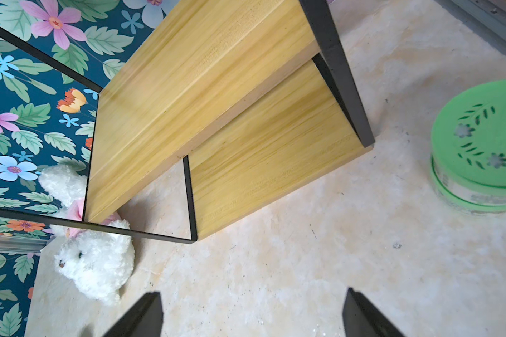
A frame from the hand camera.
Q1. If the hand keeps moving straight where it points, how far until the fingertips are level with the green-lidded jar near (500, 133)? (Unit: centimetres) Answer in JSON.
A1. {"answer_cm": 8.0}

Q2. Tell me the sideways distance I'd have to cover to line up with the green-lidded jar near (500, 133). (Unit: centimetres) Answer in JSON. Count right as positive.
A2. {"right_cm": 15.0}

